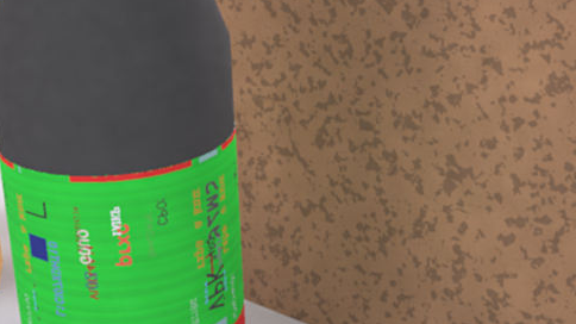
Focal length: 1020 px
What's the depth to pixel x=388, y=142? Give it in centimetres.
33.7 cm

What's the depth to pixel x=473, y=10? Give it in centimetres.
30.1 cm

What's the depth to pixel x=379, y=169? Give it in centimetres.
34.3 cm

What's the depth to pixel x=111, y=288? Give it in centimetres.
24.1 cm

